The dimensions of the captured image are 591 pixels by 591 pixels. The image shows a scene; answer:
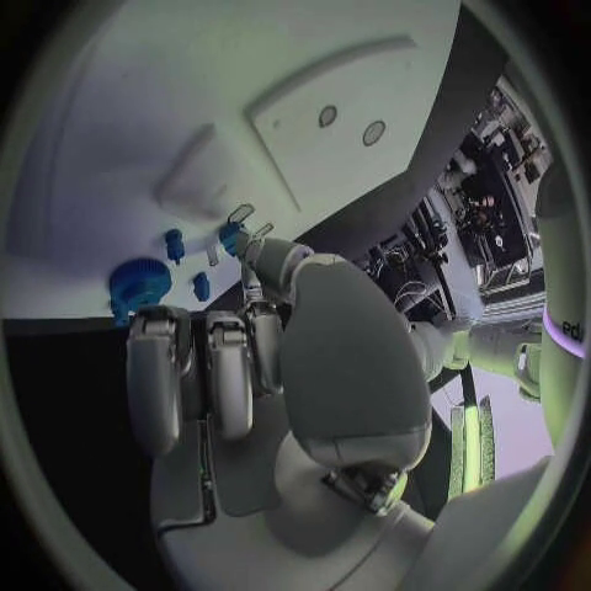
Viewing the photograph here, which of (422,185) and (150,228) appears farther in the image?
(422,185)

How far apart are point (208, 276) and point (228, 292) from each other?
82 mm

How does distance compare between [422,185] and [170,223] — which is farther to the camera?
[422,185]

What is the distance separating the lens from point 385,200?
24.3 cm

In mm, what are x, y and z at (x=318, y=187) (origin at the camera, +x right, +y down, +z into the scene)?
(26, -80, 140)

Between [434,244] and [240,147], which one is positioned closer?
[240,147]

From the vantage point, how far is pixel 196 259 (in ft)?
0.501

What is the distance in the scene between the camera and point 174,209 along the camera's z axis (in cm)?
8.4

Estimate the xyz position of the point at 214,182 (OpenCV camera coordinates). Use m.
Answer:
(-0.047, -0.056, 0.087)

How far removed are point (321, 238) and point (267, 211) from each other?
147 mm

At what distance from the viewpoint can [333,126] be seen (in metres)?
0.084

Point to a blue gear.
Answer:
(138, 281)

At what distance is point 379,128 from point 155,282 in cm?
21.7

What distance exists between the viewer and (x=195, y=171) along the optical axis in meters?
0.073

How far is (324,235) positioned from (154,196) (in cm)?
23.7

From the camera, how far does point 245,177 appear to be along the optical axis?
98 mm

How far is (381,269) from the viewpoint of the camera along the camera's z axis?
120.6 cm

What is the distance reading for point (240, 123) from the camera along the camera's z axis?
69 millimetres
